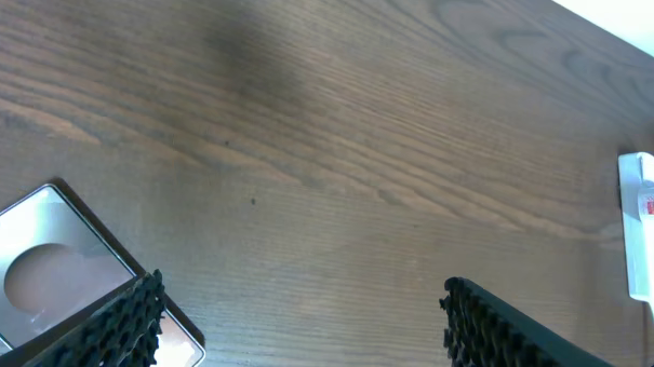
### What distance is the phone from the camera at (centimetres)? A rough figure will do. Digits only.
23

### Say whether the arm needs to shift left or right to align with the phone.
left

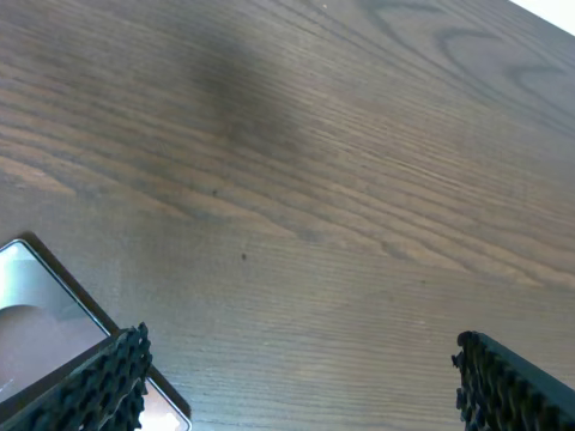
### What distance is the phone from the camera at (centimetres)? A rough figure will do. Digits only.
23

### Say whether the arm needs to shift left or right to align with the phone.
left

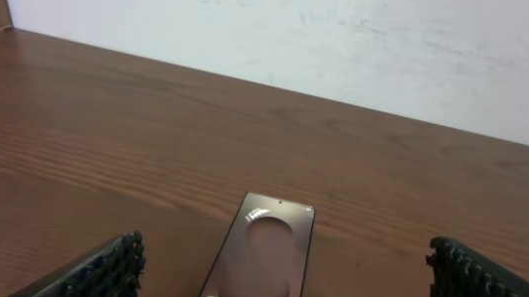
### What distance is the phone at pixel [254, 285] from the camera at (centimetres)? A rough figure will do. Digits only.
26

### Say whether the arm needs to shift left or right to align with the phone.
left

